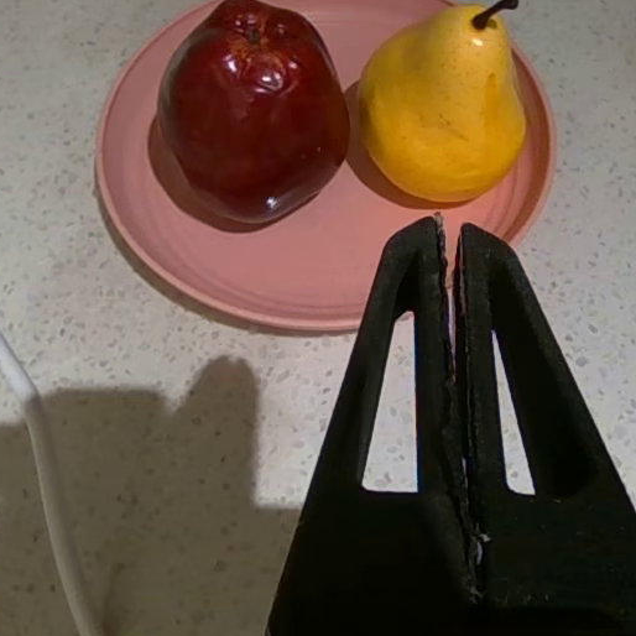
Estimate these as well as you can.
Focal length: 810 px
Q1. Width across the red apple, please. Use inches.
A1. 2.7 inches

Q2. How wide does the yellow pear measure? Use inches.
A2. 2.5 inches

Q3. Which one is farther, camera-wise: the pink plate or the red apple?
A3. The pink plate

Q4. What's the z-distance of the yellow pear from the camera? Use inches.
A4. 11.8 inches

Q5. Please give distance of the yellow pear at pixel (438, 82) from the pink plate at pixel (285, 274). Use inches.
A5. 4.0 inches

